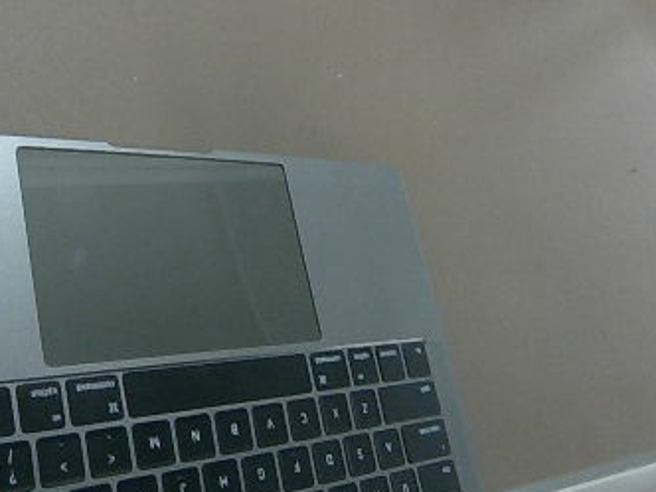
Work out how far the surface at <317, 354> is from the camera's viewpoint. Roughly 413 millimetres.
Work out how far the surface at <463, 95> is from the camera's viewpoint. Roughly 571 millimetres.
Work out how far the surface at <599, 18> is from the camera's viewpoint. Roughly 735 millimetres.
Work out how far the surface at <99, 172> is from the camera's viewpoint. Roughly 363 millimetres.
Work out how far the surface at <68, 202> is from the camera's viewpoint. Roughly 349 millimetres.
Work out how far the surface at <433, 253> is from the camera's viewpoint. Roughly 505 millimetres.
